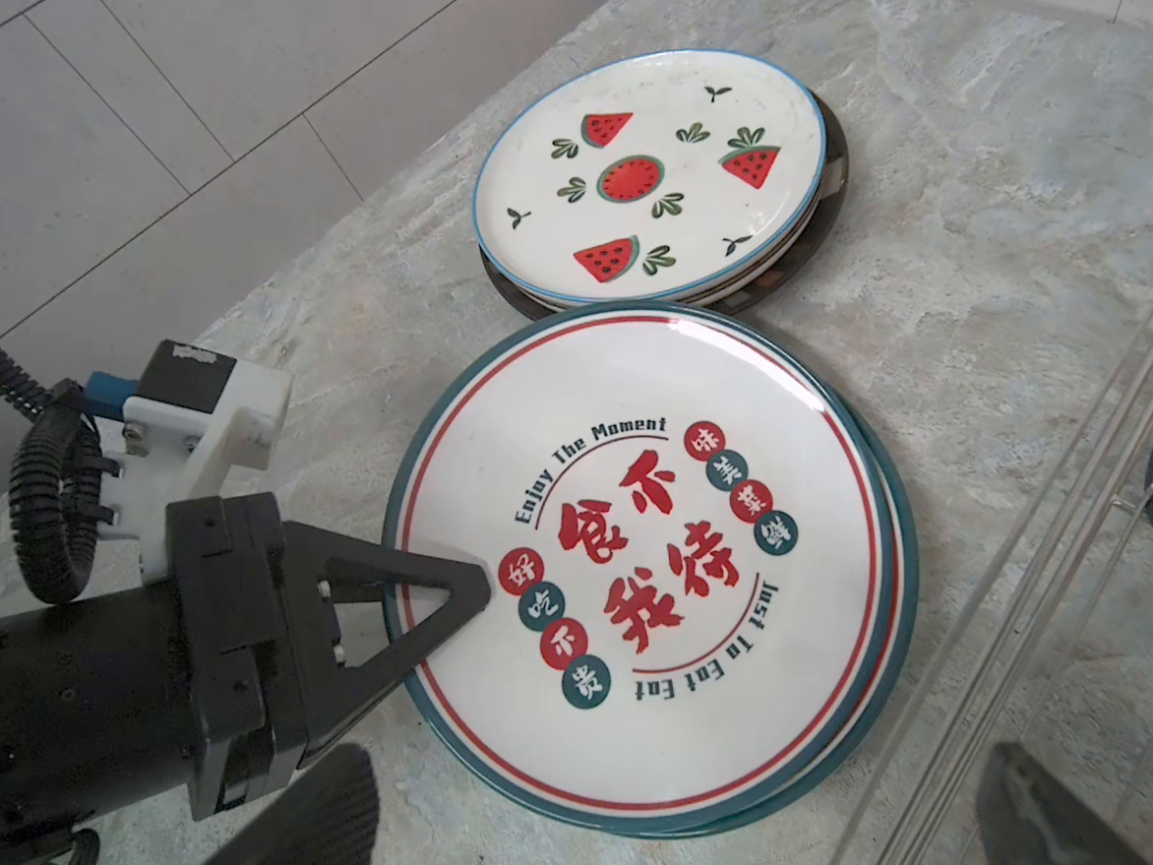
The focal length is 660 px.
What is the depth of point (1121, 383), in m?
0.298
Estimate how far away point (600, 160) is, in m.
0.410
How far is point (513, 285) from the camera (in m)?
0.373
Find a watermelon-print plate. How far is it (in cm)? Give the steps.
Position in the image: (650, 180)
Opposite edges: (477, 183), (823, 169)
Apparent size = sqrt((823 - 477)**2 + (183 - 169)**2) = 346 px
Physical size ~ 20.5 cm
Depth = focal length * physical size / apparent size = 660 * 20.5 / 346 = 39.1 cm
